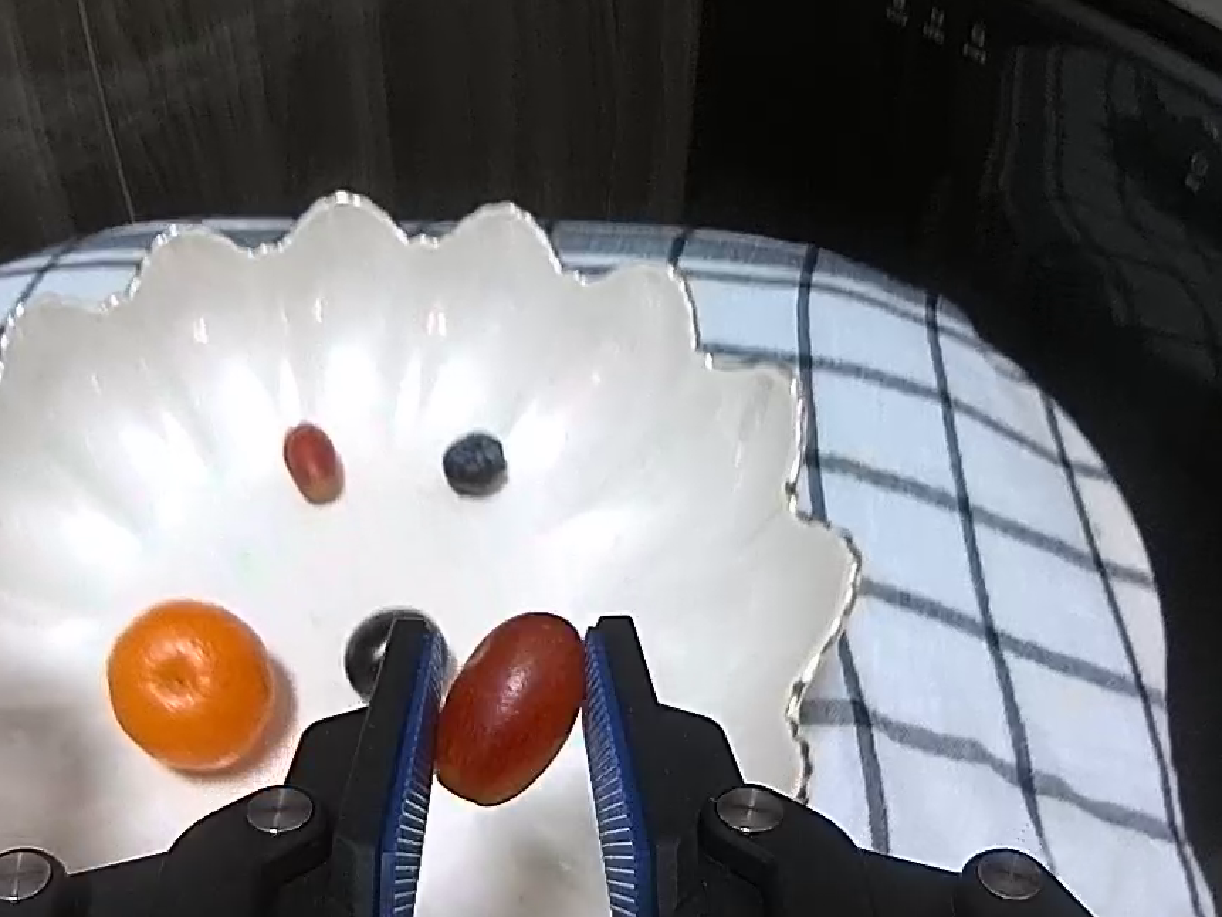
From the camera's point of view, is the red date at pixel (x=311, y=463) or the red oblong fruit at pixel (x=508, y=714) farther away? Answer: the red date
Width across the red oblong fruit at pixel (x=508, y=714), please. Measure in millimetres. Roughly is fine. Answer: 19 mm
